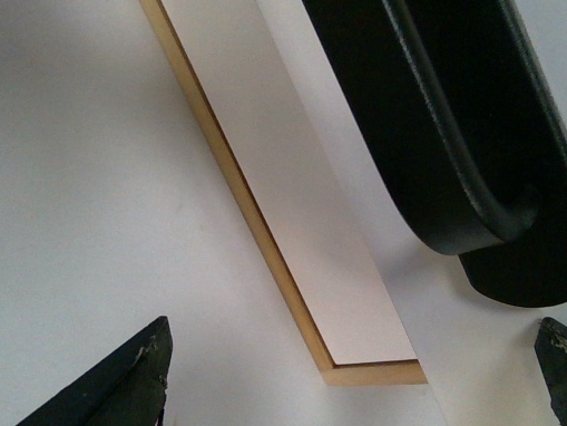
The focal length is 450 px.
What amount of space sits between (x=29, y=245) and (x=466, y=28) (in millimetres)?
167

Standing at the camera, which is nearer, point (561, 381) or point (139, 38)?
point (561, 381)

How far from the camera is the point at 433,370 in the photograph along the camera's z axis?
0.393 ft

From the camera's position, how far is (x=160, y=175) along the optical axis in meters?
0.219

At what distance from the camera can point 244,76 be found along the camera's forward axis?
0.211m

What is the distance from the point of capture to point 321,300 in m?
0.226

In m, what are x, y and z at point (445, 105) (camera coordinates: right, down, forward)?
(0.026, -0.017, 0.069)

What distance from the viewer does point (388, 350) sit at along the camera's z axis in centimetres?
20.8

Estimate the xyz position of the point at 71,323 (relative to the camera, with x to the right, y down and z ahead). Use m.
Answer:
(-0.082, 0.043, 0.175)

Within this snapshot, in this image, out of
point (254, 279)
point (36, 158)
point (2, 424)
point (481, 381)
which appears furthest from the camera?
point (254, 279)

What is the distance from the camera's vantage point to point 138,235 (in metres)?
0.203

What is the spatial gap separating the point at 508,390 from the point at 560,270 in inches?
1.52

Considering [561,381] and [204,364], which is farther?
[204,364]

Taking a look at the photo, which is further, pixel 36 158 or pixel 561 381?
pixel 36 158

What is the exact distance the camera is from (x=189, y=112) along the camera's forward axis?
24.2 cm

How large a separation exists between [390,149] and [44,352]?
0.153 m

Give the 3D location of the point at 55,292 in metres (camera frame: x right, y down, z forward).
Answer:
(-0.088, 0.031, 0.175)

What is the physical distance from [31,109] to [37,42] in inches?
1.30

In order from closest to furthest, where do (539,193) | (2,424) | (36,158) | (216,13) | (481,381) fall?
(539,193) → (481,381) → (2,424) → (36,158) → (216,13)

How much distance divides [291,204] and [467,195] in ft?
0.493

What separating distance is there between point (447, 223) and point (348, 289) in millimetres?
141

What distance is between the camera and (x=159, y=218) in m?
0.212

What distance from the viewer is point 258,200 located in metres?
0.231
